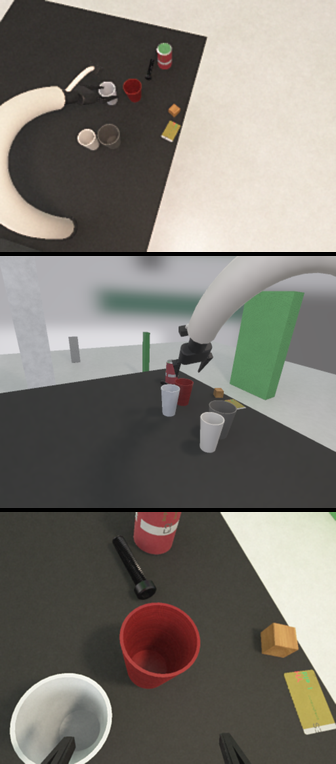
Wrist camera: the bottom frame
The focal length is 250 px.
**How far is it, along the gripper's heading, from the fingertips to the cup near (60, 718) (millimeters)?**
119 mm

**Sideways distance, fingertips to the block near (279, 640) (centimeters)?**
17.1 cm to the right

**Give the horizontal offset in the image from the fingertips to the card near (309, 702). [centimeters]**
21.9 cm to the right

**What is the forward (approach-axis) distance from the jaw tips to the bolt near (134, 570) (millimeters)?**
264 mm

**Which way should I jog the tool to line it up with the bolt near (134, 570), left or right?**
left

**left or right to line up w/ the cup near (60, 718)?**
left

